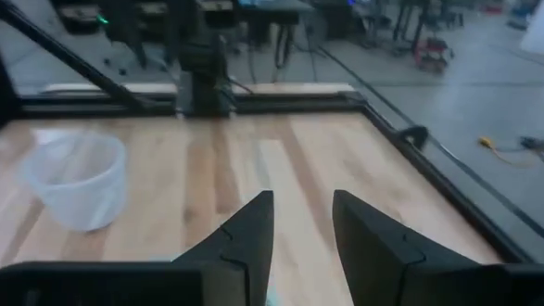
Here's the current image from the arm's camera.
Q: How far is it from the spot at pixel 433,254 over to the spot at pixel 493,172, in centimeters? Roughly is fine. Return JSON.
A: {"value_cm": 257}
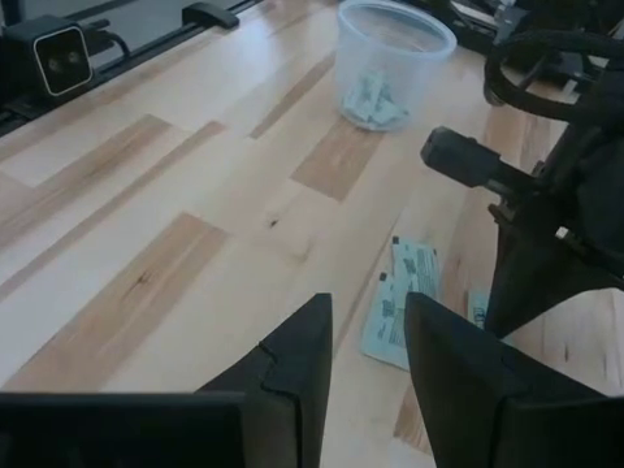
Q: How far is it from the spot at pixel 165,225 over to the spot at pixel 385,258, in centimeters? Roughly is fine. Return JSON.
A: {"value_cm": 15}
